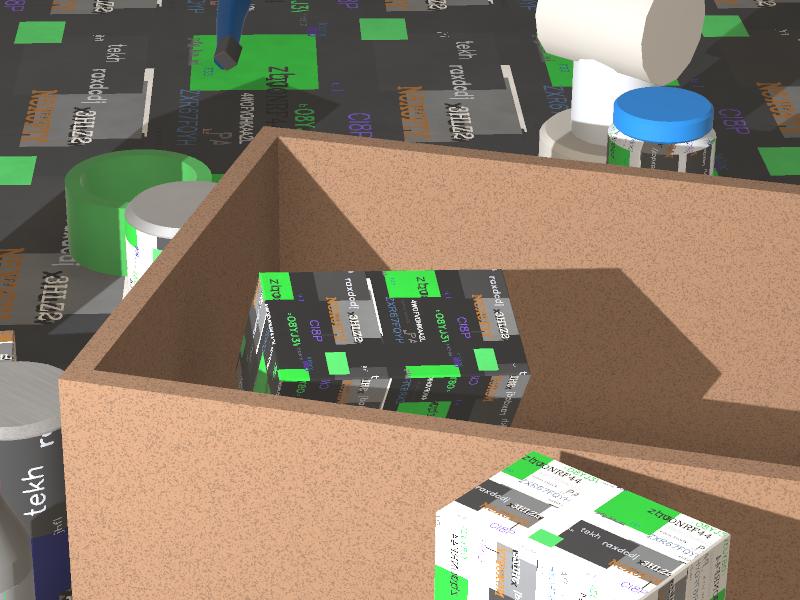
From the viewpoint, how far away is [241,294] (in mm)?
1242

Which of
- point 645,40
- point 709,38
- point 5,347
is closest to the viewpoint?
point 5,347

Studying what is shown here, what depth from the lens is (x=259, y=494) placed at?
1025mm

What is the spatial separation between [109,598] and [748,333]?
0.39 metres

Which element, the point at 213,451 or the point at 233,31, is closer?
the point at 213,451

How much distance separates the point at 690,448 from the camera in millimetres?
1293

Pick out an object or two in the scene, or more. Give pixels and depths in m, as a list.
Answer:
- box (388,342): 1.119 m

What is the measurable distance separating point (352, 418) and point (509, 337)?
0.530ft

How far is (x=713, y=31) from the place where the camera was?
191.3cm

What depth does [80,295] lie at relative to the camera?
147.4cm

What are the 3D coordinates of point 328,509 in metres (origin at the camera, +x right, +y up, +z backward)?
(-0.031, -0.092, -1.020)

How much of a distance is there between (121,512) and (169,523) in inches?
0.90

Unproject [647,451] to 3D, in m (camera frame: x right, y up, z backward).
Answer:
(0.104, -0.063, -0.975)

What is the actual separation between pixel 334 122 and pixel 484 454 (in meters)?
0.78

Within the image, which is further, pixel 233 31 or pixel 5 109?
pixel 5 109

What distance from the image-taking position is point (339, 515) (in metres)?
1.02

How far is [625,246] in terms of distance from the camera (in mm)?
1248

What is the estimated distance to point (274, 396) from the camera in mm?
1013
